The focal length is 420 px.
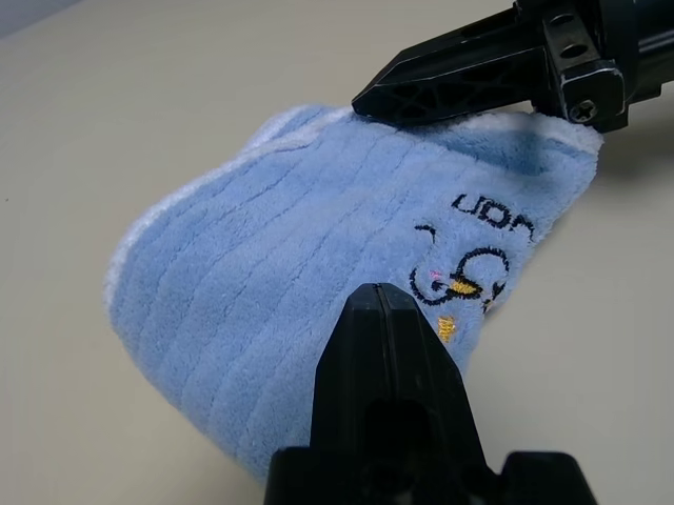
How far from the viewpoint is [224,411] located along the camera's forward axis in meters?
0.123

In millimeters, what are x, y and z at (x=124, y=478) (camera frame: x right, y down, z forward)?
(-70, 74, 136)

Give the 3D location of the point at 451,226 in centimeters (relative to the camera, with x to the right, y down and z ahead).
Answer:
(3.8, -1.0, 13.7)

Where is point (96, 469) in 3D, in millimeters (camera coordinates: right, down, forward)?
(-82, 73, 140)

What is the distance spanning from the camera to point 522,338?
0.144 m

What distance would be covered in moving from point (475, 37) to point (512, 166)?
52mm

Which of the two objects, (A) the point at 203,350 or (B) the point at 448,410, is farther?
(A) the point at 203,350

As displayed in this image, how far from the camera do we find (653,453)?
0.115 m

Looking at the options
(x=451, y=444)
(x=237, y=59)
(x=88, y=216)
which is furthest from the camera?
(x=237, y=59)

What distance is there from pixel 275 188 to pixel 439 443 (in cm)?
11.3

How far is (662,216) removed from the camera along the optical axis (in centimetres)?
16.6

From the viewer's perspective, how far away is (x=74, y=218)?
25.2cm

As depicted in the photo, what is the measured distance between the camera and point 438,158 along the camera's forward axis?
0.161 m

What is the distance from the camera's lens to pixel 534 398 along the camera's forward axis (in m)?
0.131

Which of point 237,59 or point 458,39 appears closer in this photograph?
point 458,39

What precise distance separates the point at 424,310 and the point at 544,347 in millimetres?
51

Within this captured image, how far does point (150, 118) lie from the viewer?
32.8cm

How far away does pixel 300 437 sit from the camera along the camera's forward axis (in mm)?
113

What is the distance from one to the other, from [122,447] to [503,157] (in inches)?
6.81

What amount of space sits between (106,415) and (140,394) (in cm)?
1.4

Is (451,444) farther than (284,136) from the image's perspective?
No

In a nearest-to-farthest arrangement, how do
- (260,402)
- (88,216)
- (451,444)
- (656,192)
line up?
(451,444), (260,402), (656,192), (88,216)
